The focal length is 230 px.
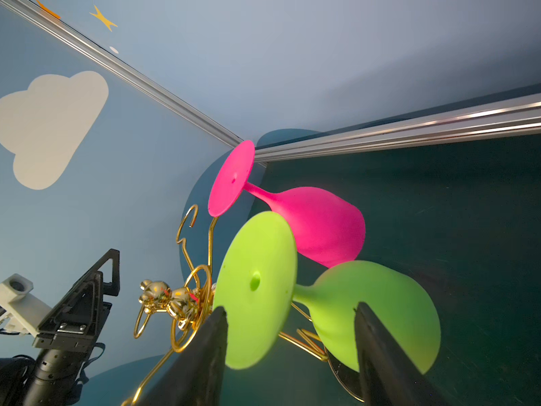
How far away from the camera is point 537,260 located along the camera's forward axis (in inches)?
9.49

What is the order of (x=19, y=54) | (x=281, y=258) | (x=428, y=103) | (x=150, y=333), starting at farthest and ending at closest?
(x=150, y=333) > (x=19, y=54) > (x=428, y=103) > (x=281, y=258)

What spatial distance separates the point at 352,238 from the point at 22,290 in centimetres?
46.1

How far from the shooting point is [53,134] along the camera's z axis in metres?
0.60

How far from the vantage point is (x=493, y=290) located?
26.4 cm

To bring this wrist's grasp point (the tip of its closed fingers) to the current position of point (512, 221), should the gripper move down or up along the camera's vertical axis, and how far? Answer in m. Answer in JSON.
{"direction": "up", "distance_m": 0.022}

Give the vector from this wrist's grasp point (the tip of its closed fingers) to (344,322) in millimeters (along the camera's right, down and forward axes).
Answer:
(44, 31, 58)

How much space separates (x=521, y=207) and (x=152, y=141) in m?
0.83

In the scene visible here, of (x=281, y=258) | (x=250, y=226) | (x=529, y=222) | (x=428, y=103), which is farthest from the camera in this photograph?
(x=428, y=103)

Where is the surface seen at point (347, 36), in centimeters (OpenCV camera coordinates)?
(10.6, -21.5, 29.2)

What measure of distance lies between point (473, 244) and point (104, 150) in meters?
0.84

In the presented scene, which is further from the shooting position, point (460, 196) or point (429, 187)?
point (429, 187)

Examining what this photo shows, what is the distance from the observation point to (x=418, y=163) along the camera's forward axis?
0.38 m

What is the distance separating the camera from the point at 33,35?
0.56 meters

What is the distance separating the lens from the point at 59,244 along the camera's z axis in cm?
63.2

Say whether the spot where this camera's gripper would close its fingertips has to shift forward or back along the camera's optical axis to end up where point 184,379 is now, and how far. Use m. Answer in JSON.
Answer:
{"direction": "back", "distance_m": 0.032}

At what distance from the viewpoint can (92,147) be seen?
641 millimetres

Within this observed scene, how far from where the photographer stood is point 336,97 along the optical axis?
414 mm

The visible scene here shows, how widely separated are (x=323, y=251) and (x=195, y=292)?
0.14 m

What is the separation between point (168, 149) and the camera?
0.74 meters

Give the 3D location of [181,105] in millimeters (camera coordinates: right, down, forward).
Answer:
(-276, -287, 711)

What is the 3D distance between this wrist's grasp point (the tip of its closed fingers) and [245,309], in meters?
0.04

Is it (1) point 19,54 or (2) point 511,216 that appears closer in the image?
(2) point 511,216

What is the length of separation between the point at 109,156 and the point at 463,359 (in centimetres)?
84.0

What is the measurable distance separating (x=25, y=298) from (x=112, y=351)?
1.531 ft

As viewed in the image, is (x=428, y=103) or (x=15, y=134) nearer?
(x=428, y=103)

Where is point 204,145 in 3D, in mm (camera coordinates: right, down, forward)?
(-224, -189, 792)
